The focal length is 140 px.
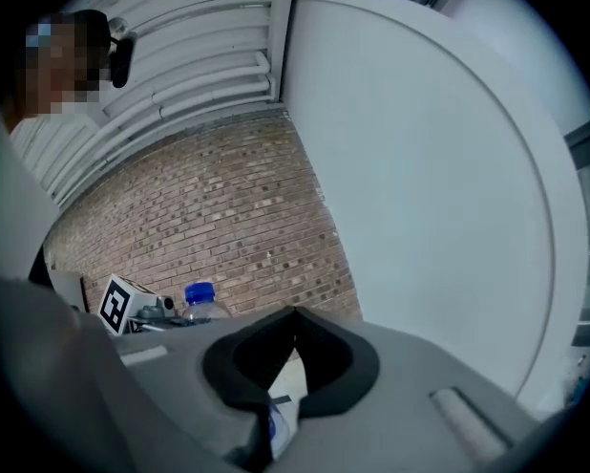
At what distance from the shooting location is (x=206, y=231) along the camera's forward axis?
92.4cm

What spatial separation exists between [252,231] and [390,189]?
85.5 centimetres

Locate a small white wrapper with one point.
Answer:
(281, 432)

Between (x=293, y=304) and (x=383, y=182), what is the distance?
90.2 cm

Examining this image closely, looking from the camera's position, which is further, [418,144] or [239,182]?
[239,182]

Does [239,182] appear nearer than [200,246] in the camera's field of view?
No

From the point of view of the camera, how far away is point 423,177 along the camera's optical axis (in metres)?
0.378

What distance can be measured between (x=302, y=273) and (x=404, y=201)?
748mm

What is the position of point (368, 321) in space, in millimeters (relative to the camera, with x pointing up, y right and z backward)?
(-648, 553, -930)

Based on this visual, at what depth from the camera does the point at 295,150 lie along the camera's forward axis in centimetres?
115.6

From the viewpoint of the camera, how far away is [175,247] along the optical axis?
86.4 centimetres

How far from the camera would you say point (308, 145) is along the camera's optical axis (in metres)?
1.091

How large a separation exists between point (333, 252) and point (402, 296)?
1.787 ft

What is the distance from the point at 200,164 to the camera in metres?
1.001

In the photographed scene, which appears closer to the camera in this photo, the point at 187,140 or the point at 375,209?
the point at 375,209

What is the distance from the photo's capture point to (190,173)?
3.197 ft

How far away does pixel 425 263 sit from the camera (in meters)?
0.467

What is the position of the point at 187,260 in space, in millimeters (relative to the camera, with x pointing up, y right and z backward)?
(-168, -753, -868)
